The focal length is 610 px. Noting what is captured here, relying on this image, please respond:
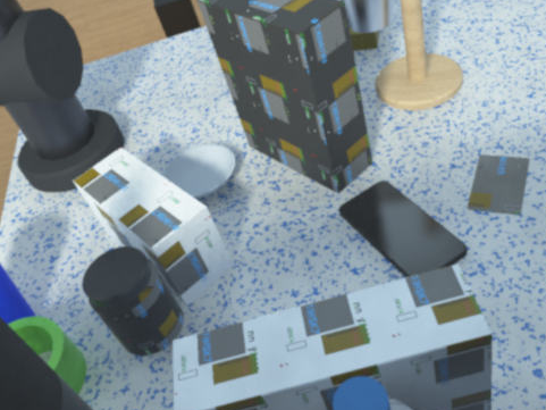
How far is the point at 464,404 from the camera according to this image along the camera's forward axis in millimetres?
417

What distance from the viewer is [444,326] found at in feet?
1.219

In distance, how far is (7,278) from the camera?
631mm

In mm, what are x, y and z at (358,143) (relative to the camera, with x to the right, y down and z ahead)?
(96, -69, 681)

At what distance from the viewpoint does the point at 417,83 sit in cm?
78.2

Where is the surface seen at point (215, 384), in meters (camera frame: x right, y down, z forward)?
(-0.036, 0.113, 0.384)

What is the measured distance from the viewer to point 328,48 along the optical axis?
23.04 inches

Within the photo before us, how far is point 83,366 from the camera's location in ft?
1.994

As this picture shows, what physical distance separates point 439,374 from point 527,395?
0.148 metres

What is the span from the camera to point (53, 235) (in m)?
0.770

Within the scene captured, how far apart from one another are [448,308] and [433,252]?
8.71 inches

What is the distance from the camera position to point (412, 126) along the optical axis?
74.6 cm

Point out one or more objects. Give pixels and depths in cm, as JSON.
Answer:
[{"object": "phone", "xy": [402, 231], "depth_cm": 62.4}, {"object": "bowl", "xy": [201, 169], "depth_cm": 78.3}]

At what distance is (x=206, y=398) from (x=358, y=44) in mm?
641

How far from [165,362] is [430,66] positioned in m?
0.506
